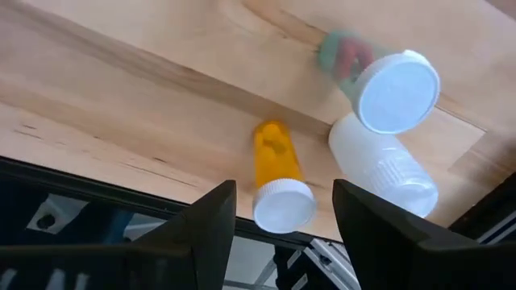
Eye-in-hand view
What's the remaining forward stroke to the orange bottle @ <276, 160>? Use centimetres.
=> 2.1 centimetres.
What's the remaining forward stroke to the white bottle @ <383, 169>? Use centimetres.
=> 1.1 centimetres.
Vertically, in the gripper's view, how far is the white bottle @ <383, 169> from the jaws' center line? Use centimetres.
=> Up: 0.4 centimetres.
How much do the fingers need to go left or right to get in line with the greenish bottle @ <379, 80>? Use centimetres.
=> Right: 2.6 centimetres.
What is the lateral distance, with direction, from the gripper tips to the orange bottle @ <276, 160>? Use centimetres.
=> Left: 0.4 centimetres.
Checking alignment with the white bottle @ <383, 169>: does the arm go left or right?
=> Right.
